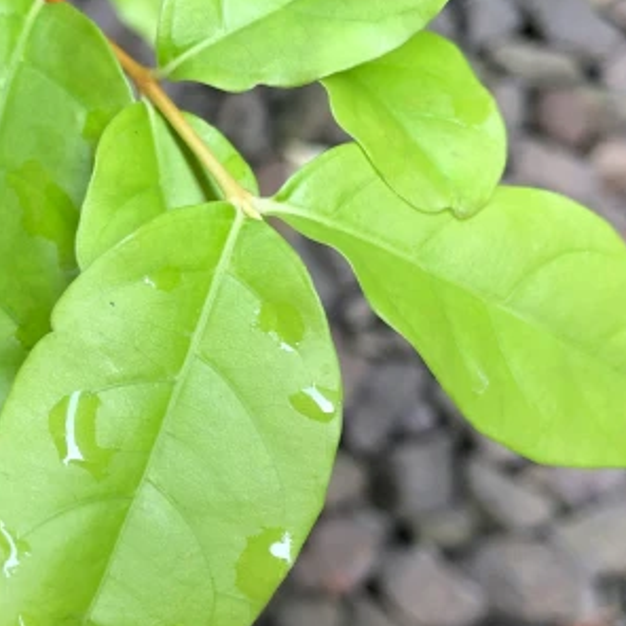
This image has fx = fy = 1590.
Of the pair the point at (498,525) and the leaf midrib @ (149,466), the one farther out is the point at (498,525).
Out of the small rock @ (531,582) and the point at (472,153), the one further from the camera is the small rock @ (531,582).
The depth at the point at (9,166) is 8.0 in.
